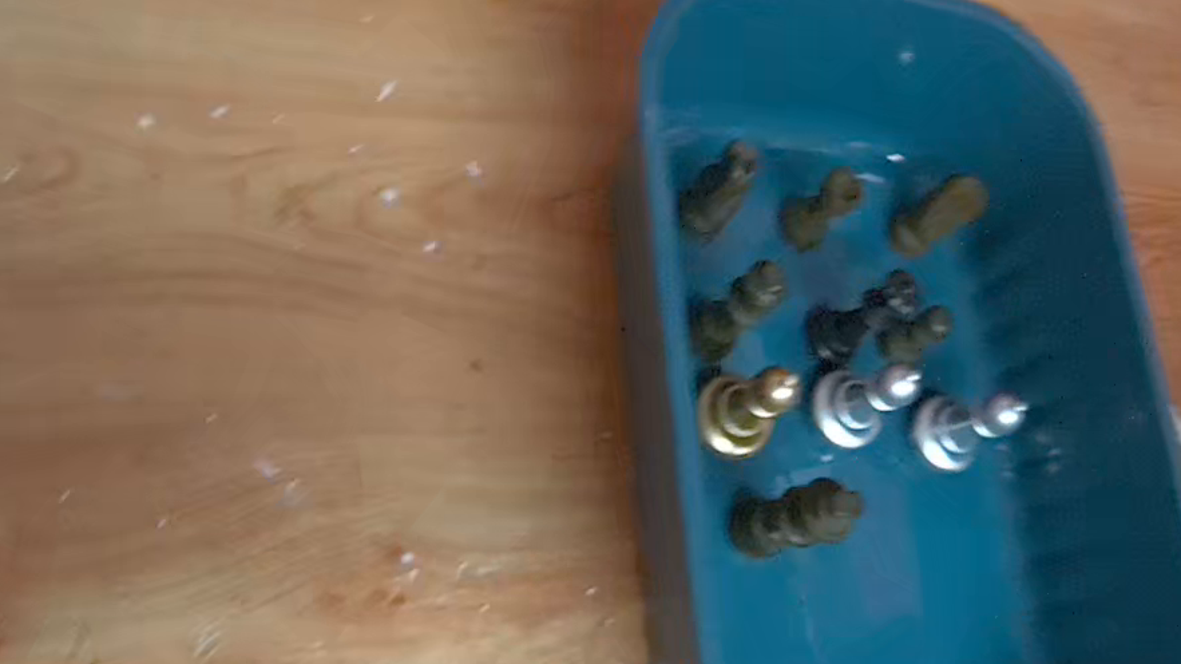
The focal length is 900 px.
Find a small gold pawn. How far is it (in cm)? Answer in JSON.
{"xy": [956, 202], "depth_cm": 30.5}
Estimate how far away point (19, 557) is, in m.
0.208
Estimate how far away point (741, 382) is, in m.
0.277
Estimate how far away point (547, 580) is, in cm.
25.5
